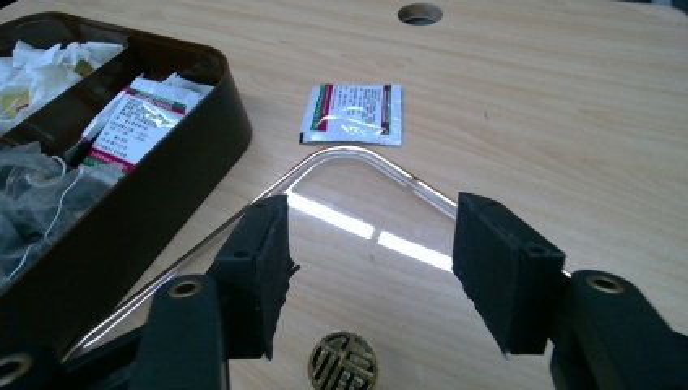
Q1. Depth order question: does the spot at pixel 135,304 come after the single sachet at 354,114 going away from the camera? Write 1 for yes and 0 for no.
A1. 0

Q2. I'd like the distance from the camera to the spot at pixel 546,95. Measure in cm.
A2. About 29.9 centimetres

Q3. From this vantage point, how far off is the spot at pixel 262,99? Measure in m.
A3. About 0.325 metres

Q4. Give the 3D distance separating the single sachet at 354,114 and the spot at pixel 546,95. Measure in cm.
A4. About 16.4 centimetres

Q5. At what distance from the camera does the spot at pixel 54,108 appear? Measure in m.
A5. About 0.261 metres

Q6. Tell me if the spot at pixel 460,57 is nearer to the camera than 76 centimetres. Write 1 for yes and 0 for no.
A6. 1

